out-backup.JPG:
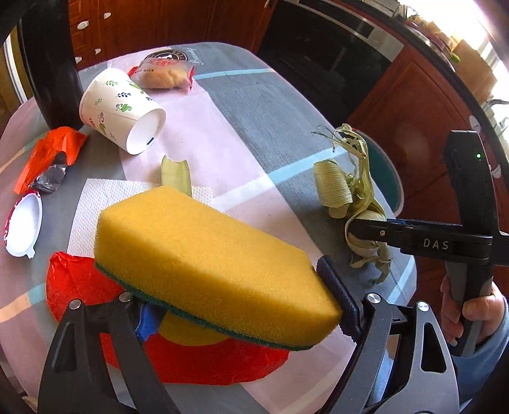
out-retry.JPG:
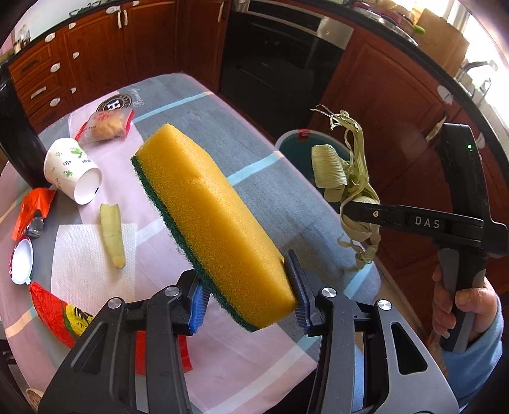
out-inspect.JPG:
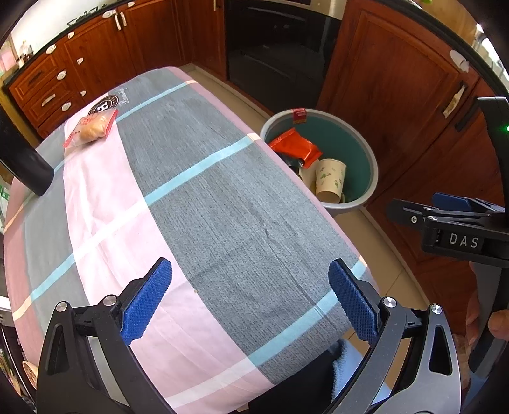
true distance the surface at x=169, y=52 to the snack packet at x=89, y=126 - 47.6 in
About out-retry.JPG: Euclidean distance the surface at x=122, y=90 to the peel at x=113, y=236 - 14.1 in
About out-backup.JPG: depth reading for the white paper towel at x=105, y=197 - 5.7 in
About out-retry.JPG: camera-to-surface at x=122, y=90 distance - 12.7 in
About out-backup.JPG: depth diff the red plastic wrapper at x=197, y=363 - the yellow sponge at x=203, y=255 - 1.4 in
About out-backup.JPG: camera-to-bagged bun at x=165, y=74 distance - 7.9 in
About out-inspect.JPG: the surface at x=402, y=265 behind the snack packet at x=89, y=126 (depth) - 16.0 in
